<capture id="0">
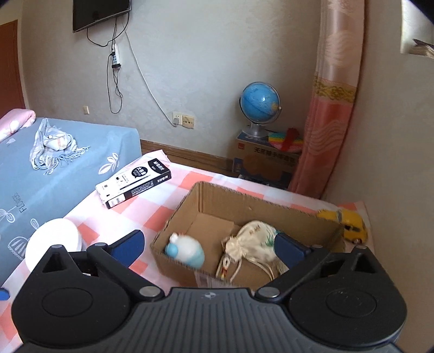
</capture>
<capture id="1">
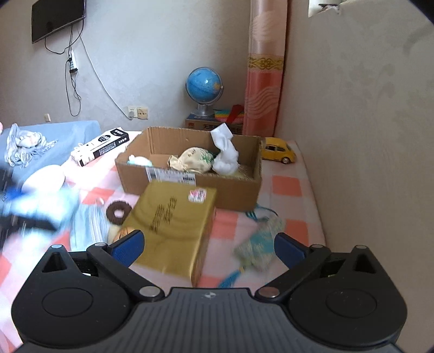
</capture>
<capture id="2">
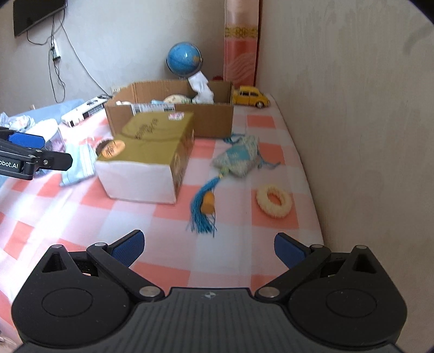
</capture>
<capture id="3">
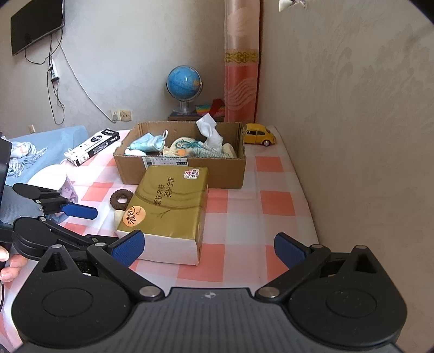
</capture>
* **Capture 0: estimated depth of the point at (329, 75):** 498 mm
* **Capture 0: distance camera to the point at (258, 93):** 852 mm
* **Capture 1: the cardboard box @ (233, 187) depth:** 276 mm
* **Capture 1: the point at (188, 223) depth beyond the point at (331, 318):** 174 mm
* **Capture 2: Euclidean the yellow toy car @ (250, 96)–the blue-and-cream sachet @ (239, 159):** 249 mm
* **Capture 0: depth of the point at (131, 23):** 964 mm
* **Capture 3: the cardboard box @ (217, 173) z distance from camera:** 327 mm
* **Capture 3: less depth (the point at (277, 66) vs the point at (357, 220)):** The point at (357, 220)
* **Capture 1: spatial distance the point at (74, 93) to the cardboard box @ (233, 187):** 1706 mm
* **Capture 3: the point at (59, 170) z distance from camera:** 292 mm
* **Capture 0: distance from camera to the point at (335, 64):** 467 mm
